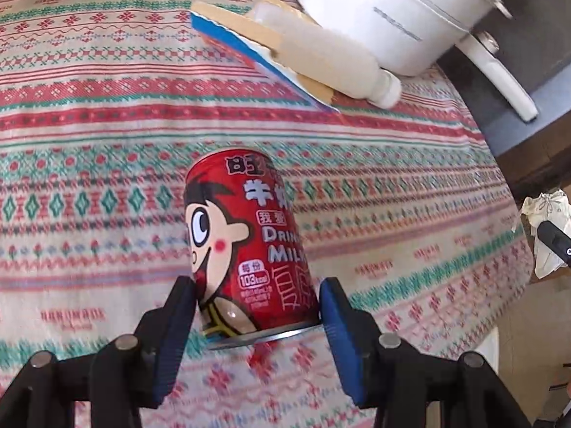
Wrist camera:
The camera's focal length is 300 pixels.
Before I do anything, I need to know how wide the red milk can is.
4 cm
What's the camera's distance to the patterned counter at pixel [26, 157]?
15 cm
what depth is the red milk can at
10 cm
